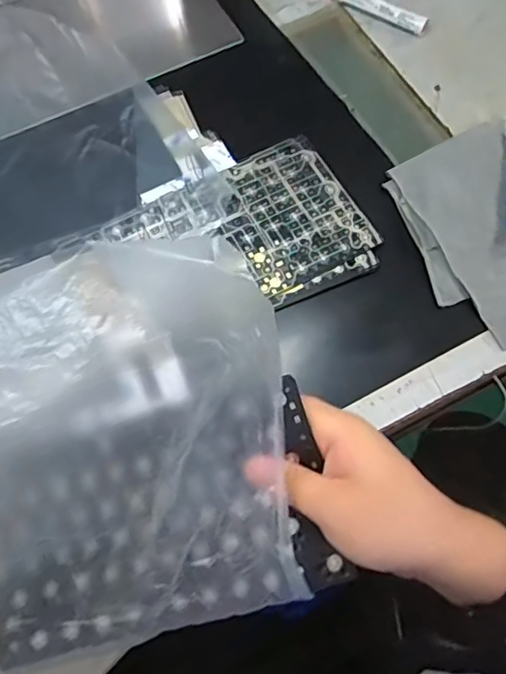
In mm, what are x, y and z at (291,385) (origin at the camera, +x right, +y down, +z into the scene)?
(22, 28, 323)

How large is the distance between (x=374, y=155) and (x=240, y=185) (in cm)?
12.3

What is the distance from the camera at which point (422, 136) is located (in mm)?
475

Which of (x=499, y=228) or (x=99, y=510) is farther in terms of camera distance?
(x=499, y=228)

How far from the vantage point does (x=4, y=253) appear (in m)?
0.446

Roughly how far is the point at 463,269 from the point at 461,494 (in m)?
0.463

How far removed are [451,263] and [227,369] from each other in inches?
8.29

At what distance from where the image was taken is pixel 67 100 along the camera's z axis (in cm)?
50.5

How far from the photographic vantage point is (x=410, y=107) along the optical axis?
0.498 metres

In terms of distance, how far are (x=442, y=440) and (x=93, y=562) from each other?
0.565m

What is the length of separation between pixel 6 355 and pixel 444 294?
0.300 metres

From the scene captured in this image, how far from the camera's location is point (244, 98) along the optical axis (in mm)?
734

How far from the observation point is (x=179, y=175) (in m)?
0.462

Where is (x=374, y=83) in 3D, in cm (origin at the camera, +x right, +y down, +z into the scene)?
(11.3, -23.7, 51.2)

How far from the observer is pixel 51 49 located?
52.5cm

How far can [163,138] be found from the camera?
48.0cm

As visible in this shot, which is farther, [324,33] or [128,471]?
[324,33]

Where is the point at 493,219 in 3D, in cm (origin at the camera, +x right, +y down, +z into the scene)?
(18.9, -9.3, 43.3)

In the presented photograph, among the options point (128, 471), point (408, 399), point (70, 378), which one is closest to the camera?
point (70, 378)

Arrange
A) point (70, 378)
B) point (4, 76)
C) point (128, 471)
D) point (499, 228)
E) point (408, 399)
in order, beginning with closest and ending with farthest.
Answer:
point (70, 378), point (128, 471), point (408, 399), point (499, 228), point (4, 76)

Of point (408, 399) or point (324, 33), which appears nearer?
point (408, 399)

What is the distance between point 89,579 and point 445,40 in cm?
54.2

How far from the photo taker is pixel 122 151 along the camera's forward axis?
47.9 centimetres
